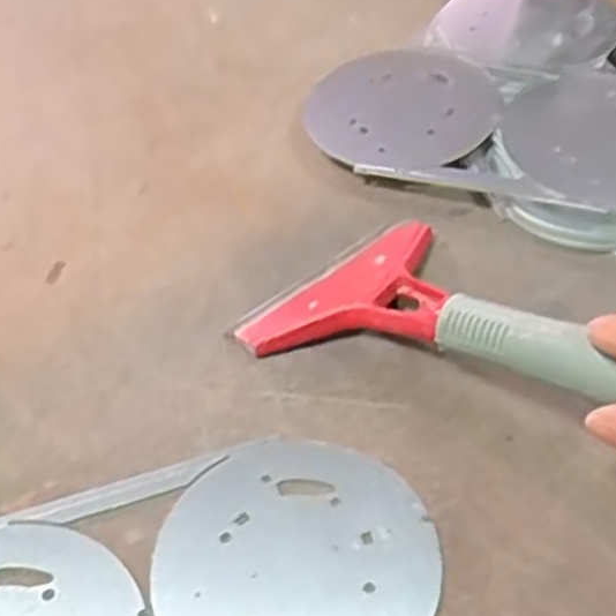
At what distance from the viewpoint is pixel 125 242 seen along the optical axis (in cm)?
40.8

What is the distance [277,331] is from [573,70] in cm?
22.6

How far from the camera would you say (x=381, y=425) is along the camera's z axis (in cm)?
33.3

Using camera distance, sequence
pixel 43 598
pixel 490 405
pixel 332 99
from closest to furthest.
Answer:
1. pixel 43 598
2. pixel 490 405
3. pixel 332 99

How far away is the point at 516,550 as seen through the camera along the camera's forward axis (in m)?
0.29

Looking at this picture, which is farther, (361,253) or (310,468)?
(361,253)

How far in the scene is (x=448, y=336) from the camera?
0.33 m

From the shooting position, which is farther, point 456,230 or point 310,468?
point 456,230

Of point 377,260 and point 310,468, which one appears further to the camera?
point 377,260

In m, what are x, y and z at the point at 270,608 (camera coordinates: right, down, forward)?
(-0.012, 0.098, 0.285)

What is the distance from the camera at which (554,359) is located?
0.30 metres

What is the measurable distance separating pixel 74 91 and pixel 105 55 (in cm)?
3.5

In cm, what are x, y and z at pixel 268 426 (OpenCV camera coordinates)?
(-1.5, 4.5, 33.4)

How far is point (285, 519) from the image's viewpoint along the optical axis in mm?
307

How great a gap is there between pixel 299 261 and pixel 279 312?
3.6cm

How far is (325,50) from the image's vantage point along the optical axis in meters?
0.50

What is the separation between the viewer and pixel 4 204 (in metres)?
0.43

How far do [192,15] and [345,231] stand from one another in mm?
206

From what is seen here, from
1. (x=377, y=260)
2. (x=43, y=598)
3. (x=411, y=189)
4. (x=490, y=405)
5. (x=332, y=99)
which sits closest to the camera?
(x=43, y=598)

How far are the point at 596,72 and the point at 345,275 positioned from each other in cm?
19.0

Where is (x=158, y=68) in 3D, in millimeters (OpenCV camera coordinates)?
(-82, -133, 505)

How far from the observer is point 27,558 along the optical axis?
0.30 m

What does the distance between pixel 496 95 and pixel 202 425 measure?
0.23 m
